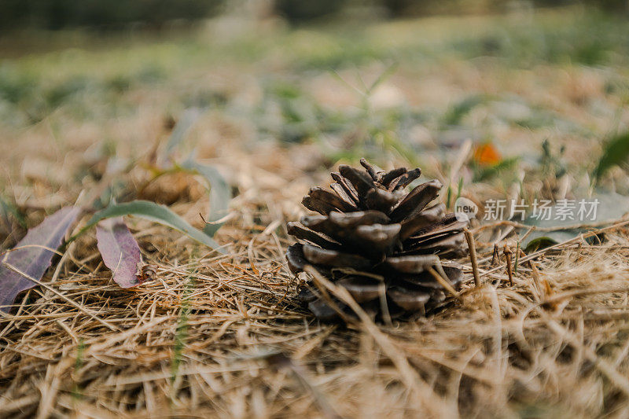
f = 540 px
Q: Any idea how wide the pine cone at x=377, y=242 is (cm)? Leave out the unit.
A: 5.7
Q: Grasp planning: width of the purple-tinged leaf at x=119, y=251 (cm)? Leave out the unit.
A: 1.4
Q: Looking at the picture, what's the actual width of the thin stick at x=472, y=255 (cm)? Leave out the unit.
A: 0.2
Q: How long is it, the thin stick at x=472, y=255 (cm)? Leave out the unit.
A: 2.0
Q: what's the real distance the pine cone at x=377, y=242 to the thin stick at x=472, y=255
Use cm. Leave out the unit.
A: 3.6
